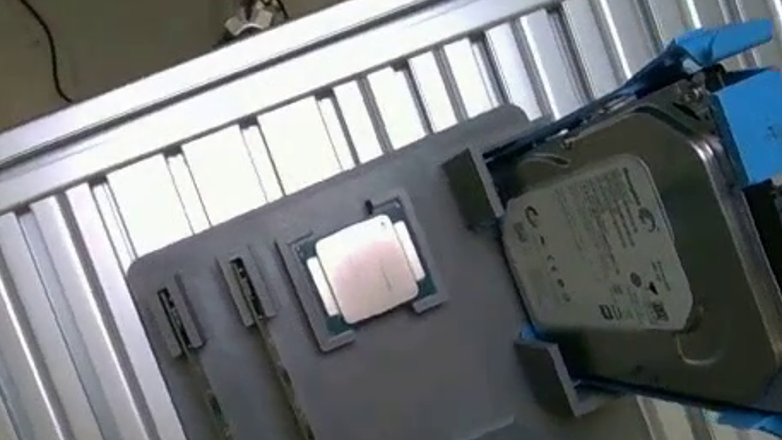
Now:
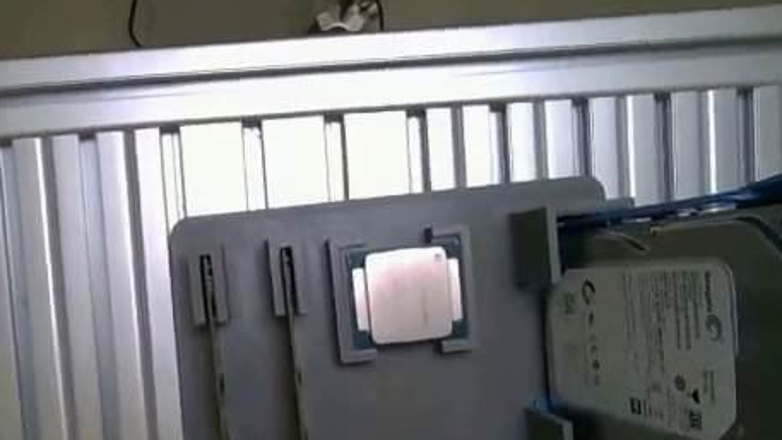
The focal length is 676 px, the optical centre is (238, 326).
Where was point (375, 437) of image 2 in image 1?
[377, 412]
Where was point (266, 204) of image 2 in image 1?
[208, 223]
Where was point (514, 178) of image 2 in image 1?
[436, 128]
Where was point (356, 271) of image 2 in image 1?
[311, 261]
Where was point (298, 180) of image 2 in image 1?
[232, 192]
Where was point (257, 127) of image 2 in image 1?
[179, 153]
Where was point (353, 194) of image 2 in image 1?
[288, 189]
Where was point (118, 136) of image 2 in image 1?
[52, 201]
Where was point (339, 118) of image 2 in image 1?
[254, 122]
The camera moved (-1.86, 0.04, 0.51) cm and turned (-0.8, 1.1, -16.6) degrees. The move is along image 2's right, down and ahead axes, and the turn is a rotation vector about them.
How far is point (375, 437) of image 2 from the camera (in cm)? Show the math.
Match in image 1: (377, 412)
Lens distortion: small
With the camera's turn undone = (377, 412) rotated by (0.8, -1.1, 16.6) degrees = (335, 436)
Disparity in x = 335 - 375 = -40 px
Pixels from centre = 335 - 238 = 97 px
Depth = (focal length * move right - pixels from centre * move ahead) / disparity = (676 * (-1.86) - 97 * 0.51) / (-40) = (-1257.36 - 49.47) / (-40) = -1306.83 / (-40) = 32.7 cm
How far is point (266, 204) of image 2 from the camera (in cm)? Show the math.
Match in image 1: (208, 223)
Lens distortion: small
With the camera's turn undone = (208, 223) rotated by (0.8, -1.1, 16.6) degrees = (227, 207)
Disparity in x = 227 - 266 = -39 px
Pixels from centre = 227 - 238 = -11 px
Depth = (focal length * move right - pixels from centre * move ahead) / disparity = (676 * (-1.86) - (-11) * 0.51) / (-39) = (-1257.36 - (-5.61)) / (-39) = -1251.75 / (-39) = 32.1 cm
